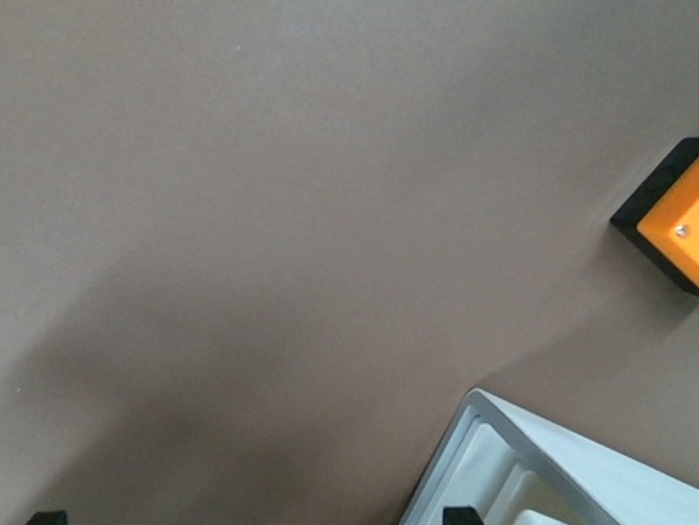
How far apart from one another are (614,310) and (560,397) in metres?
0.068

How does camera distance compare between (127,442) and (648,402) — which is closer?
(127,442)

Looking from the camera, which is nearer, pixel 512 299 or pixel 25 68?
pixel 25 68

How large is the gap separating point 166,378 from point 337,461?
128mm

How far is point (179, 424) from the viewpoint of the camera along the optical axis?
0.409 metres

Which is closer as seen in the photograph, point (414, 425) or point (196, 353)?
point (196, 353)

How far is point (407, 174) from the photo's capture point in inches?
15.73

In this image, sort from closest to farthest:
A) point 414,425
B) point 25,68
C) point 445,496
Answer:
point 25,68 < point 445,496 < point 414,425

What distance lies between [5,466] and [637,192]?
44.8cm

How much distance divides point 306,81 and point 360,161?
0.058m

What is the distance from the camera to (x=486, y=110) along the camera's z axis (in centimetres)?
39.9

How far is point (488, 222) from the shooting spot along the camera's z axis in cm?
41.1

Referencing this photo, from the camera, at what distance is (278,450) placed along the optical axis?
0.421 m

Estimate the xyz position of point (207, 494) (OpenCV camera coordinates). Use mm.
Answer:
(-97, 158, 420)

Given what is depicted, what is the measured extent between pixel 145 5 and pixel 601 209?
0.306 m

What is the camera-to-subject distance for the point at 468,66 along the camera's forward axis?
39.3 cm

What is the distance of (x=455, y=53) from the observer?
0.391 m

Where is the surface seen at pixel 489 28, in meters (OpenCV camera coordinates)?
(0.083, -0.139, 0.391)

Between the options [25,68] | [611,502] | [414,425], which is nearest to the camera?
[611,502]

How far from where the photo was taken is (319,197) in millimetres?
395

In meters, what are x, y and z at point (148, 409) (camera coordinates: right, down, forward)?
(-0.132, 0.097, 0.404)

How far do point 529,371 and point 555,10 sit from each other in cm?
22.7

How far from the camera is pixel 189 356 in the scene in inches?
15.82
